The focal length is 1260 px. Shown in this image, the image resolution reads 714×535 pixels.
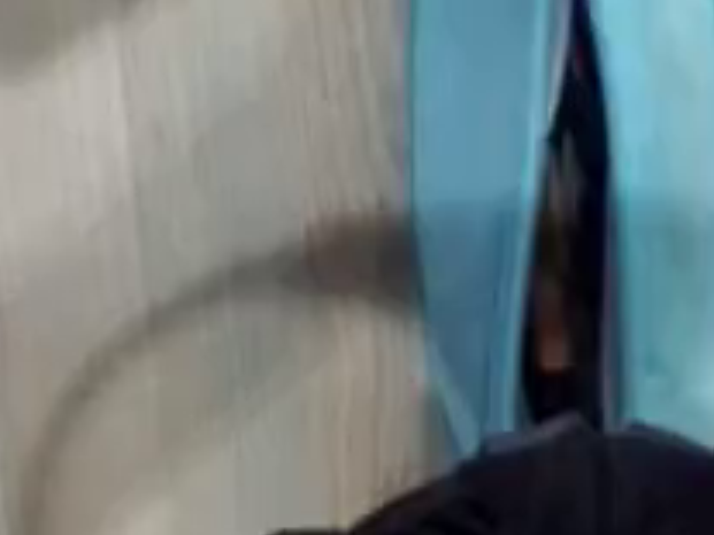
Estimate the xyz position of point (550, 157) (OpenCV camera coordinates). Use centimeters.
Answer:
(4.4, -2.5, 28.6)

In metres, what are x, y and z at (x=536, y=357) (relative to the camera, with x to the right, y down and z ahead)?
(0.046, 0.023, 0.323)

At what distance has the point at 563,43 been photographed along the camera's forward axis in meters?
0.265

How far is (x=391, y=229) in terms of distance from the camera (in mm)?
366

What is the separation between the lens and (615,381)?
266 millimetres

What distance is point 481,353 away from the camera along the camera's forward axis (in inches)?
11.39

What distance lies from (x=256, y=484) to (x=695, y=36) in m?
0.177

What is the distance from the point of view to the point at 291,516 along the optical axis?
371 millimetres

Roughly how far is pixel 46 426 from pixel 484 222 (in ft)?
0.513

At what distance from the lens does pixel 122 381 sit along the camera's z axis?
1.226ft

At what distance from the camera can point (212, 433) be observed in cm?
37.2

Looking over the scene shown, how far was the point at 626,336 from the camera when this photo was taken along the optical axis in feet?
0.859

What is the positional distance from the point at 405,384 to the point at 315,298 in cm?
3.5

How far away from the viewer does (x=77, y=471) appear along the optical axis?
376mm

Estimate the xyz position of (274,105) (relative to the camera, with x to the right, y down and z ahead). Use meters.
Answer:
(-0.022, -0.045, 0.367)

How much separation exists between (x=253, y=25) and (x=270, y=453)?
0.120 metres
